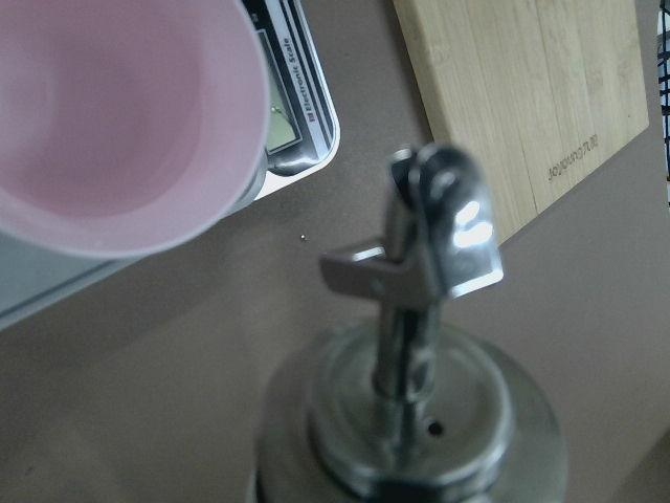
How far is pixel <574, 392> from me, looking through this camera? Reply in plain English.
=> 474 mm from the camera.
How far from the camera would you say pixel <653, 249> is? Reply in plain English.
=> The depth is 519 mm.
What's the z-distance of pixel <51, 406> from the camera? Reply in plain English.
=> Somewhere near 220 mm.
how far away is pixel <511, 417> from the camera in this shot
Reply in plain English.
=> About 161 mm from the camera.
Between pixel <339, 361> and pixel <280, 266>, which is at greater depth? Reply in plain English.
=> I think pixel <280, 266>.
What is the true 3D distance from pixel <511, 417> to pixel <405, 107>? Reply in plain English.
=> Roughly 206 mm in a straight line.
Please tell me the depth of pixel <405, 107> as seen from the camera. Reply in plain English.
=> Roughly 306 mm.
